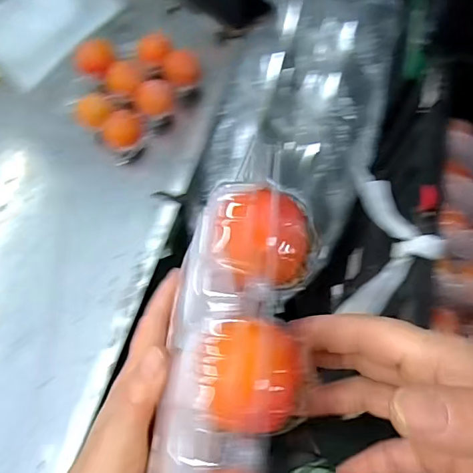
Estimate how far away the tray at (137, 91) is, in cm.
59.9
